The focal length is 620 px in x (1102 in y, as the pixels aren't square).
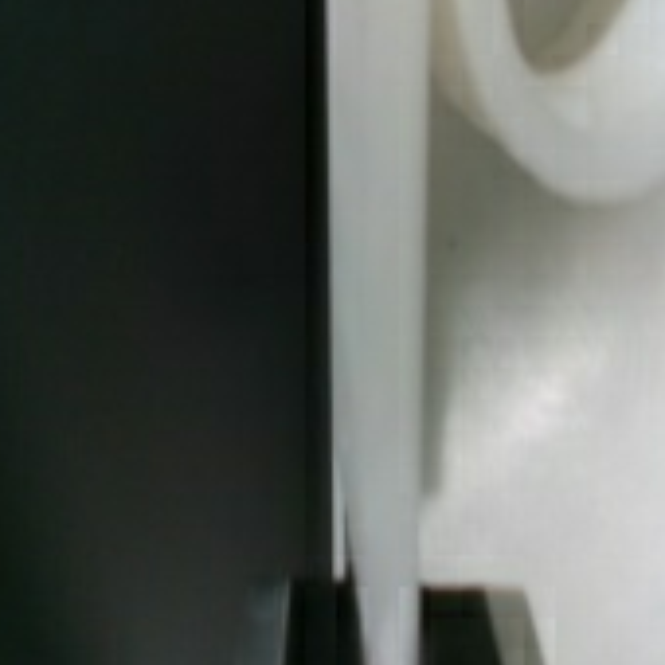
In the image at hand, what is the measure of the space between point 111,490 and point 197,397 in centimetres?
2.0

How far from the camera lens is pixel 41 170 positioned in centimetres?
10.8

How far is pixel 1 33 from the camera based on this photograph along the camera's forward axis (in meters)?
0.103

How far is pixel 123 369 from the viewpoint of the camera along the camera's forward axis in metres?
0.115

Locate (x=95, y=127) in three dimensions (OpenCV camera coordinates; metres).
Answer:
(-0.041, -0.020, 0.107)

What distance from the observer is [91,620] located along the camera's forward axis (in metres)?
0.125

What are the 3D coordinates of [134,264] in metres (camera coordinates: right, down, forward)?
(-0.035, -0.007, 0.111)

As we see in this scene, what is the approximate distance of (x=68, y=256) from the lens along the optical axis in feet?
0.364

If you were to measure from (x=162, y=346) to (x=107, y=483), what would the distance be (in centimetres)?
1.9

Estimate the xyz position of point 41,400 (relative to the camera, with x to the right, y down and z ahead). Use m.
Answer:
(-0.054, 0.007, 0.116)

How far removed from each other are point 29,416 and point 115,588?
0.025m

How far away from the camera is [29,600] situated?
12.4 cm

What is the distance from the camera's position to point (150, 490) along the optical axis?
4.74 inches

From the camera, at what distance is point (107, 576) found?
12.4cm

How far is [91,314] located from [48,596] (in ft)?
0.115

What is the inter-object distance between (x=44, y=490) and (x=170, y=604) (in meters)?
0.027

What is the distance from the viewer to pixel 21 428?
0.385 ft

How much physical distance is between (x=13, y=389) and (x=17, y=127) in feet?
0.091
